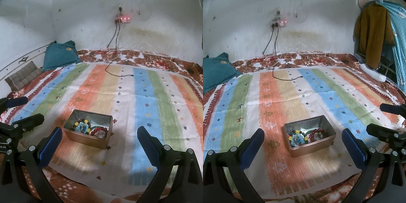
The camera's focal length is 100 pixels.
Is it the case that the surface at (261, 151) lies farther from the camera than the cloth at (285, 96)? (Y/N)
N

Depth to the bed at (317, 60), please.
~1004 mm

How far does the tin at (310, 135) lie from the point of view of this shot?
~318 mm

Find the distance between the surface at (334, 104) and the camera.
~475 mm

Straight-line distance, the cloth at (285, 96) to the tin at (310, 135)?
~252 mm

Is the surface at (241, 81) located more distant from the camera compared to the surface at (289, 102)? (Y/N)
Y

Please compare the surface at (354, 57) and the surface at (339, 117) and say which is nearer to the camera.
the surface at (339, 117)

